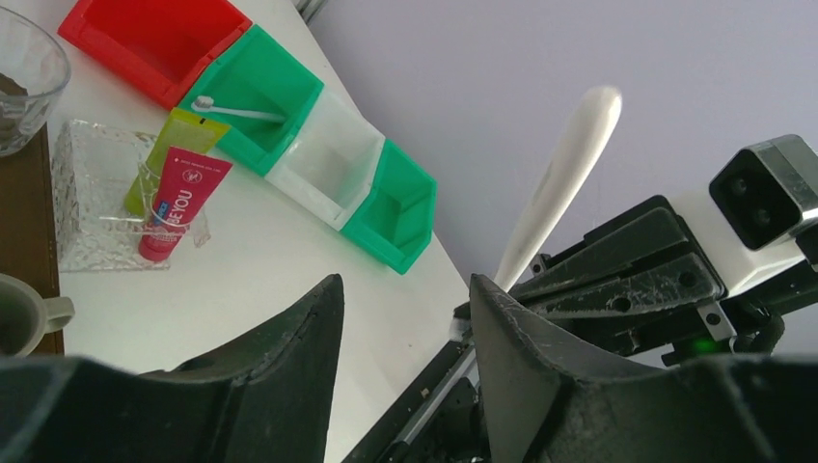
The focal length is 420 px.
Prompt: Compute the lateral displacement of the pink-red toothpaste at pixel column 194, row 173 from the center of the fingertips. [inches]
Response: About 6.7in to the left.

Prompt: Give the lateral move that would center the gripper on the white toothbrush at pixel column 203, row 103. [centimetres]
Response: For the white toothbrush at pixel column 203, row 103: 22.7cm to the left.

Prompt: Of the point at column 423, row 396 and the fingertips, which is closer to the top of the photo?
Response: The fingertips are closer to the top edge than the point at column 423, row 396.

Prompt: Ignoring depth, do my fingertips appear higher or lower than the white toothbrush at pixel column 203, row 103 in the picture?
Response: In the picture, the fingertips appear lower than the white toothbrush at pixel column 203, row 103.

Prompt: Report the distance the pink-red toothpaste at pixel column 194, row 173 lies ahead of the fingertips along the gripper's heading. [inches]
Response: The pink-red toothpaste at pixel column 194, row 173: 6.4in.

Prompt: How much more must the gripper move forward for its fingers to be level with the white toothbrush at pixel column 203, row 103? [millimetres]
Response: 318mm.

